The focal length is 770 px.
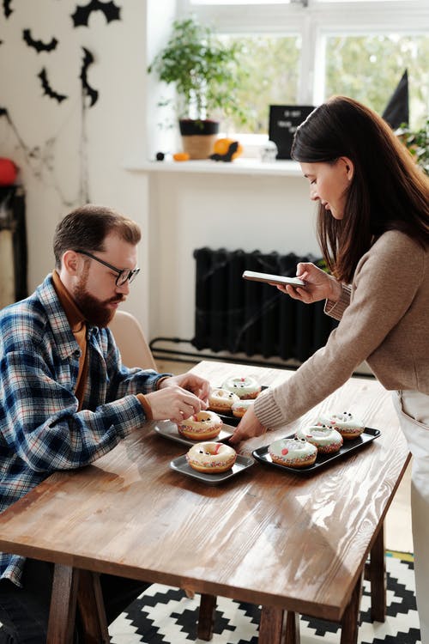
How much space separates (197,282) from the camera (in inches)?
163

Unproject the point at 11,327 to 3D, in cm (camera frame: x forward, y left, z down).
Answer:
(159, 42, 1)

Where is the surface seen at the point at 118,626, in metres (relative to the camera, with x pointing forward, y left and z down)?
(2.06, 0.26, 0.81)

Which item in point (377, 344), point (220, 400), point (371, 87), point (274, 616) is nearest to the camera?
point (274, 616)

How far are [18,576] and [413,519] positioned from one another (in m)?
0.82

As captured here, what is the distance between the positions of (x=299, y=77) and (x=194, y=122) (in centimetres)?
60

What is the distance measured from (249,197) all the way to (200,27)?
0.90 metres

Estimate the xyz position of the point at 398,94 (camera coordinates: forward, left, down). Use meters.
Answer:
(3.72, -0.89, -1.10)

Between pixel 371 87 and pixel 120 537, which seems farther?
pixel 371 87

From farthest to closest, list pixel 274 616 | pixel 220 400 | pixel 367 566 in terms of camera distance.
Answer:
1. pixel 367 566
2. pixel 220 400
3. pixel 274 616

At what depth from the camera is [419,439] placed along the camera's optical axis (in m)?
1.58

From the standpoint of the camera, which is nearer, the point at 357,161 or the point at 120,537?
the point at 120,537

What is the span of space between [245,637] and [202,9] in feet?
10.7

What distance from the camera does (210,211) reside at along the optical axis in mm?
4199

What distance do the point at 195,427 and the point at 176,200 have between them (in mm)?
2735

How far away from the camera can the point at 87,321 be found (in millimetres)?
1781

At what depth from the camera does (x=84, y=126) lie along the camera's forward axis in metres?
4.15

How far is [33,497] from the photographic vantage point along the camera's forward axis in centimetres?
142

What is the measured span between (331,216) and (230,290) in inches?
89.1

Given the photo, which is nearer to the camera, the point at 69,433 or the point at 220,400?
the point at 69,433

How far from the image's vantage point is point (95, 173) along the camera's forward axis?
4199 mm

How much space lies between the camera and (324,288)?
6.33 feet

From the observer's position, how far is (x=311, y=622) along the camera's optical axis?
6.94ft
